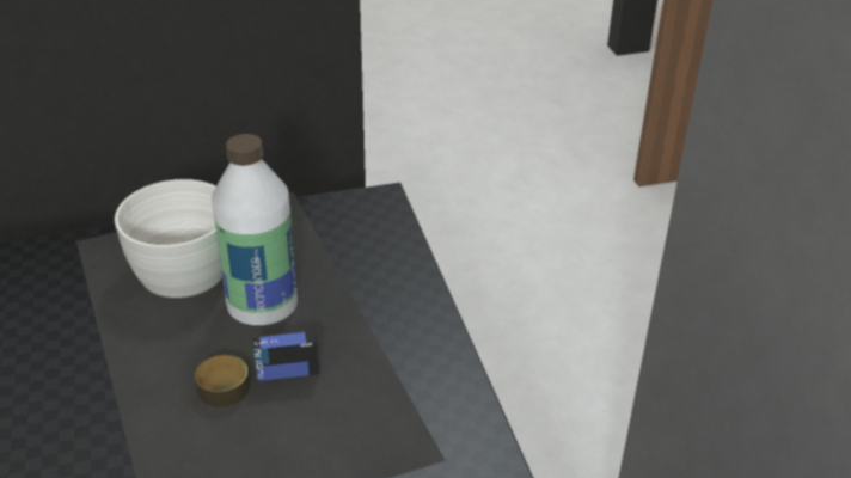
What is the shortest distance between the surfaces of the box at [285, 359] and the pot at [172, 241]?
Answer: 11.4 cm
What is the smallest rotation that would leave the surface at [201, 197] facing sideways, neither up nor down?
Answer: 3 deg
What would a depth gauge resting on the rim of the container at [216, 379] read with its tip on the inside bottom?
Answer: 1.6 cm
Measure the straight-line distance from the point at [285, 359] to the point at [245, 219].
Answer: 12.5 cm
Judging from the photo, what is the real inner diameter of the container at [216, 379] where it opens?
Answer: 4.3 cm
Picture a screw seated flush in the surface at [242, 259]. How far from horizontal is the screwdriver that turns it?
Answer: 0 deg
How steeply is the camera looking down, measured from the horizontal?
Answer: 37 deg
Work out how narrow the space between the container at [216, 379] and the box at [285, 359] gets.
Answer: 0.8 cm
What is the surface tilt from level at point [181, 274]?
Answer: 81 deg
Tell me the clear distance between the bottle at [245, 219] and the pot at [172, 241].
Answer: 0.8 cm
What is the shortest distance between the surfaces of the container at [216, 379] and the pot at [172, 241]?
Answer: 10.2 cm
